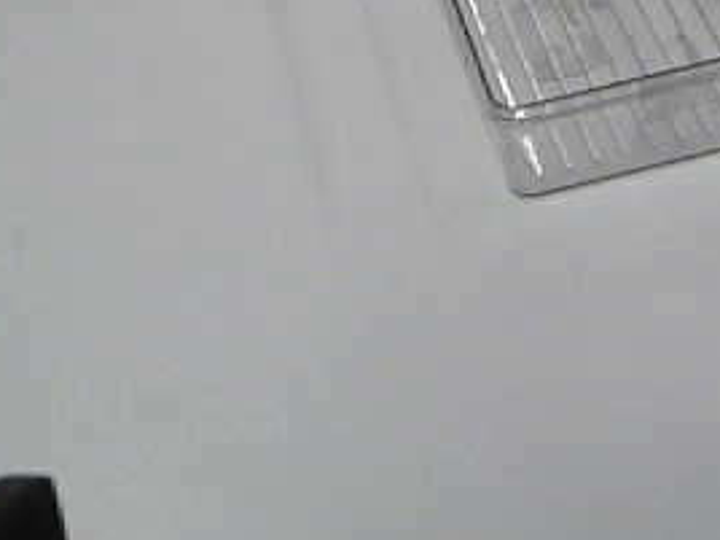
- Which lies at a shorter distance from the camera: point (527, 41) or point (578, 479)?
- point (578, 479)
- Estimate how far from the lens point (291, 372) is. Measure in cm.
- 43.6 cm
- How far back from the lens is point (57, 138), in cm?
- 51.9 cm
